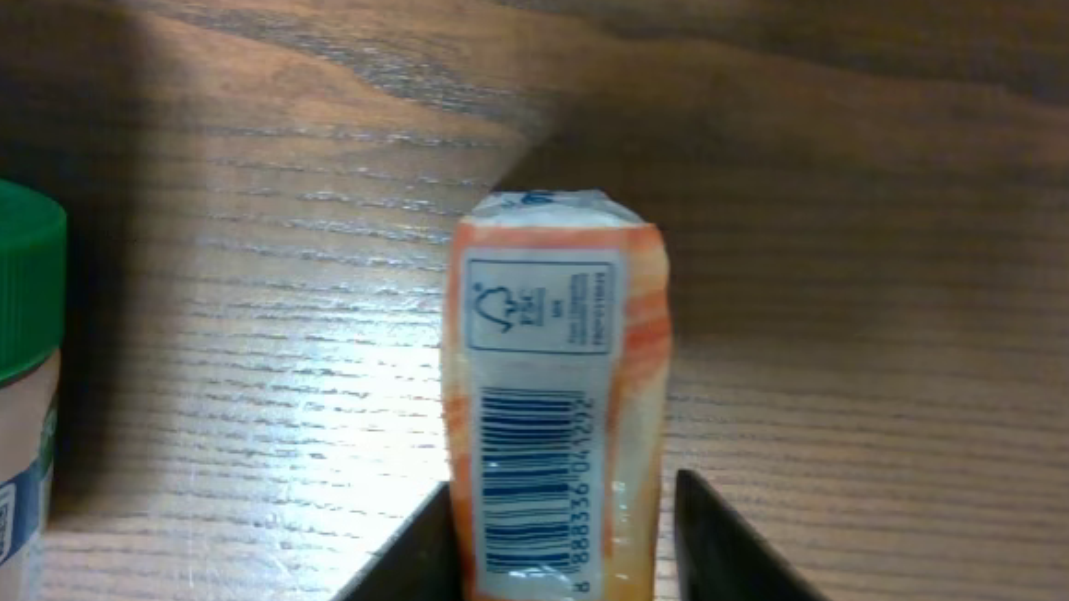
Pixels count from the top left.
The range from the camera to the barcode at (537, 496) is 7.5 centimetres.
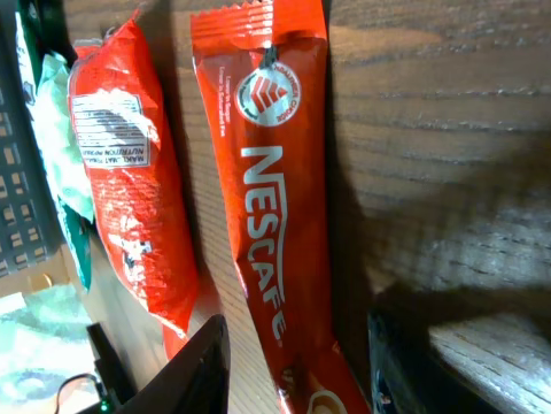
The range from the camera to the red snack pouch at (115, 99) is 15.0 centimetres.
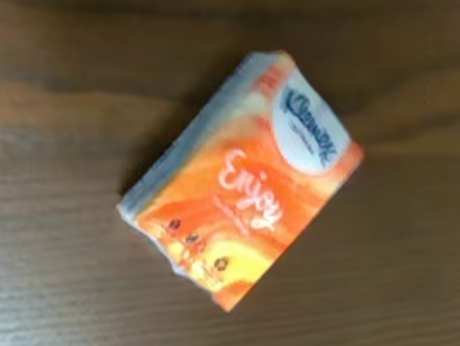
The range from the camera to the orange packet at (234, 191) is 17.8 centimetres.
